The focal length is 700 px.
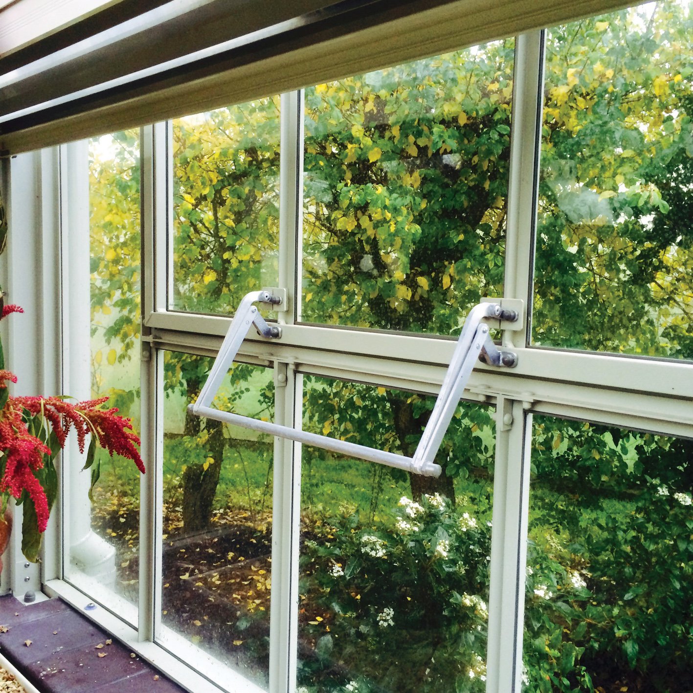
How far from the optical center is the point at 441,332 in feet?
5.09

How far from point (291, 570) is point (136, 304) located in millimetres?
1114

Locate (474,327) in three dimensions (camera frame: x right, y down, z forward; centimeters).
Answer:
(24, -4, 131)

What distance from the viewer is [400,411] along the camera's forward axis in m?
1.64

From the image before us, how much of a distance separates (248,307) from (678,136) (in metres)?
1.06

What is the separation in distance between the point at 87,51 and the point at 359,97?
2.42ft

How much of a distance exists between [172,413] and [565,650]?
1.43 metres

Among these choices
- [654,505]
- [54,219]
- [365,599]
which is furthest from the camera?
[54,219]

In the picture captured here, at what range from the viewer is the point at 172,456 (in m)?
2.32

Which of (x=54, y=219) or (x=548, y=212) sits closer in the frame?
(x=548, y=212)

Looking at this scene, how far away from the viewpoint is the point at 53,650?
94.3 inches

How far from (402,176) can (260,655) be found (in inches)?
55.2

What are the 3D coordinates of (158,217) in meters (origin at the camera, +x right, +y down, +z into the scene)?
(-0.61, -0.42, 2.27)

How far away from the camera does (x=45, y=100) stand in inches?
81.7

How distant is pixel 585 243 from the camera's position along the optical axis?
1305 millimetres

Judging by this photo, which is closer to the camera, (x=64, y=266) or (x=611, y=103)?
(x=611, y=103)

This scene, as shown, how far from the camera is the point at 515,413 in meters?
1.39

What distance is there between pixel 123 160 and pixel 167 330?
66 cm

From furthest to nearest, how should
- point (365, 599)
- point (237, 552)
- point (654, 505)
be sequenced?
point (237, 552), point (365, 599), point (654, 505)

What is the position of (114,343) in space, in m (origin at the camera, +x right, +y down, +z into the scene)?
(-0.87, -0.01, 2.62)

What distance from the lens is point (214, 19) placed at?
148 cm

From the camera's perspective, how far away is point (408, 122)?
1.58m

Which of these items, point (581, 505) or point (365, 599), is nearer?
point (581, 505)
